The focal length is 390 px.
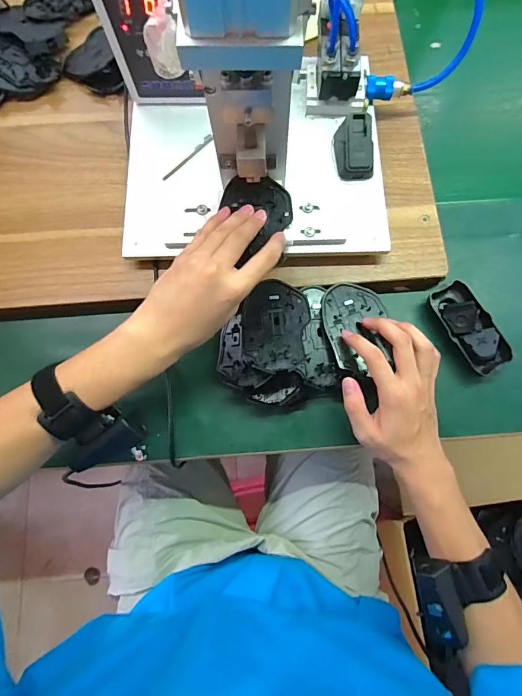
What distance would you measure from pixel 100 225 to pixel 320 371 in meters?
0.320

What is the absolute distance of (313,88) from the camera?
17.90 inches

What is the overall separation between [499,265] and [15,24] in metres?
0.712

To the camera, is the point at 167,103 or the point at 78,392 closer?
the point at 78,392

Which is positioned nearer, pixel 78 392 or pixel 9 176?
pixel 78 392

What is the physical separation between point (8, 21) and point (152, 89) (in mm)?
254

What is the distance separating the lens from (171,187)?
18.45 inches

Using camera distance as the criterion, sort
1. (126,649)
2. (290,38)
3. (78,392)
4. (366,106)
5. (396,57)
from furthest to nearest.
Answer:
(396,57), (366,106), (126,649), (78,392), (290,38)

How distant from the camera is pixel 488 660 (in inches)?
14.28

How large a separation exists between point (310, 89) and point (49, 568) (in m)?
1.303

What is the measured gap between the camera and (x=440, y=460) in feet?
1.313

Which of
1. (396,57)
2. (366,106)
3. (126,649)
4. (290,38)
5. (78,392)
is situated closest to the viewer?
(290,38)

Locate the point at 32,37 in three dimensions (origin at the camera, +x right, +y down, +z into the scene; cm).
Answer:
(-29.7, -40.6, 50.0)

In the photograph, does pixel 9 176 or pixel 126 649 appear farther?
pixel 9 176

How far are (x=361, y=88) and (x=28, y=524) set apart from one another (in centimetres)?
130.8

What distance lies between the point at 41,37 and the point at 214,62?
0.452 meters

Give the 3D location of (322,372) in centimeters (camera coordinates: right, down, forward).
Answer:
(6.9, 2.7, 43.3)

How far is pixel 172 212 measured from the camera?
0.465m

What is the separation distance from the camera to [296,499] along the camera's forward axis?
1.913 feet

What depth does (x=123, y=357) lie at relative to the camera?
342 mm

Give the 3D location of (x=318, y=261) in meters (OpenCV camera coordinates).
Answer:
(0.069, -0.104, 0.457)

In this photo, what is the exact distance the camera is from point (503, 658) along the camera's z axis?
357 millimetres

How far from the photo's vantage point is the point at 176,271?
0.339 metres
